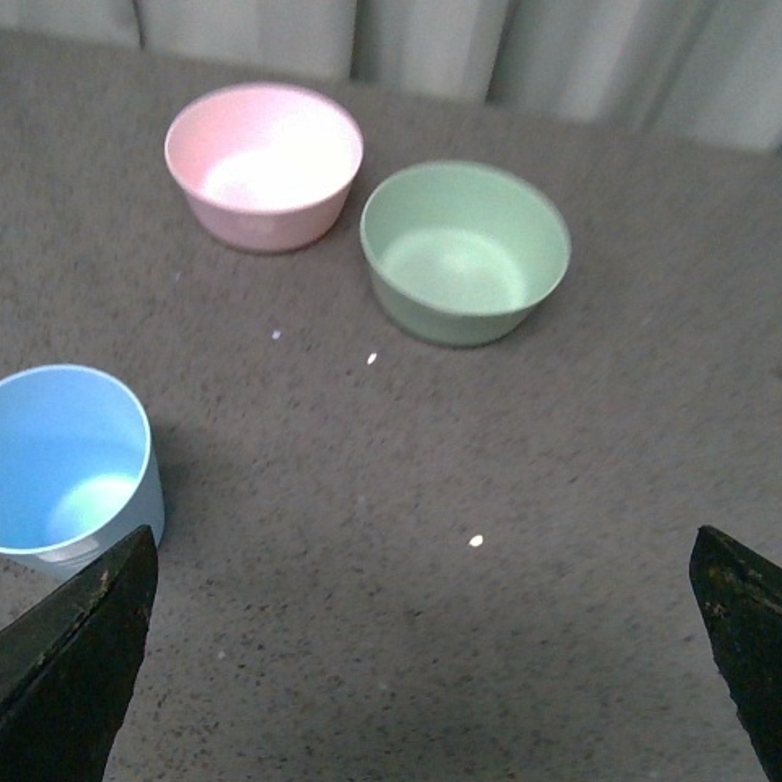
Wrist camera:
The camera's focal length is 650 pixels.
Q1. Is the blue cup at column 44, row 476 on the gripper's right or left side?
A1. left

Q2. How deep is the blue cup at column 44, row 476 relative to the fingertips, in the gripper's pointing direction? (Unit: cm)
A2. 16.3 cm

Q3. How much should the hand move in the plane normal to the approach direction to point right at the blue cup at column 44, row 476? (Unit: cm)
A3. left: 15.3 cm and down: 11.0 cm

